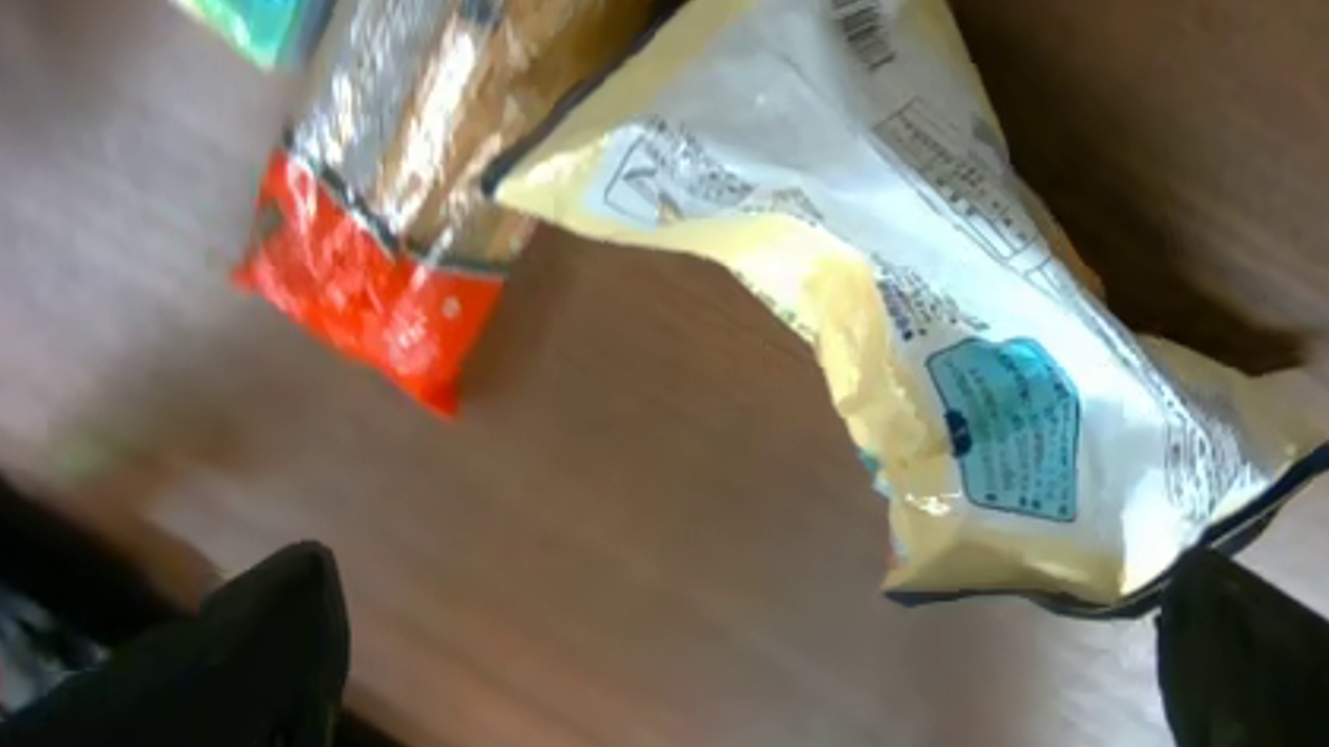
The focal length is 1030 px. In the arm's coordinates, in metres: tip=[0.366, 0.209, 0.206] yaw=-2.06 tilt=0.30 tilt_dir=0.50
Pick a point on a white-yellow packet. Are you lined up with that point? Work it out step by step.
White-yellow packet: pixel (779, 150)
Going straight down, the gripper lands at: (911, 216)
Offset right in the image ≈ -0.030 m
Offset up in the image ≈ 0.014 m
Image right, in the arm's axes = (cos(yaw), sin(yaw)) = (cos(-2.06), sin(-2.06)) = (-0.470, -0.883)
Image up, in the arm's axes = (-sin(yaw), cos(yaw)) = (0.883, -0.470)
Move = offset right × image right + offset up × image up = -0.030 × (-0.470, -0.883) + 0.014 × (0.883, -0.470) = (0.026, 0.020) m
Target = tip + move = (0.366, 0.209) + (0.026, 0.020) = (0.392, 0.229) m
Length of the move = √(0.026² + 0.020²) = 0.033 m
Lined up (within 0.02 m)? 0.033 ≥ 0.02, so no
